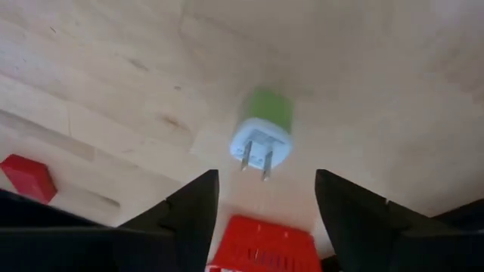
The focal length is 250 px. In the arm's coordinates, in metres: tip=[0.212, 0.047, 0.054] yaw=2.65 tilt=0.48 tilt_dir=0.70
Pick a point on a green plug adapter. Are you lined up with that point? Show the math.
Green plug adapter: pixel (263, 136)
Spot straight below the gripper: (274, 133)
Offset right in the picture: about -0.005 m
Offset up in the picture: about -0.001 m
Picture right, in the arm's axes = (cos(yaw), sin(yaw)) = (cos(2.65), sin(2.65)) = (-0.882, 0.472)
Picture up, in the arm's axes = (-sin(yaw), cos(yaw)) = (-0.472, -0.882)
Move = offset right * picture right + offset up * picture up = -0.005 * (-0.882, 0.472) + (-0.001) * (-0.472, -0.882) = (0.005, -0.001) m
Target = tip + move = (0.212, 0.047) + (0.005, -0.001) = (0.217, 0.046) m
Length of the move = sqrt(0.005^2 + (-0.001)^2) = 0.005 m
Lined up (within 0.02 m)? 0.005 < 0.02, so yes
